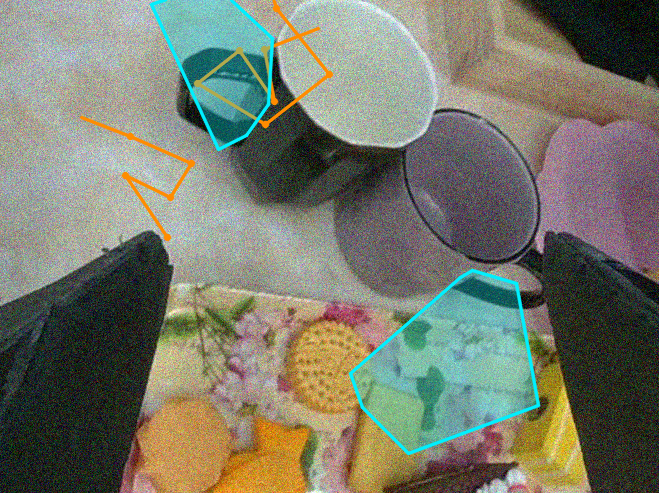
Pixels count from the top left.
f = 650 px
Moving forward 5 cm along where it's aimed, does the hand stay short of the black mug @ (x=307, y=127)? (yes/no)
yes
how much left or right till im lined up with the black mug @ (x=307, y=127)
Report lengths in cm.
left by 2.1 cm
